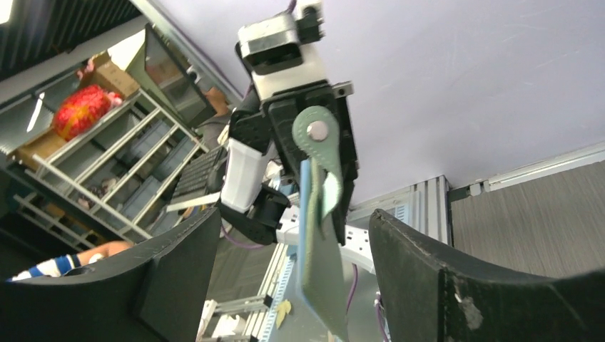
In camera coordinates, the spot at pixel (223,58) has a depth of 28.4 inches.
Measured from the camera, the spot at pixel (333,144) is 6.4 inches away.
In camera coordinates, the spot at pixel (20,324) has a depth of 1.8 inches.
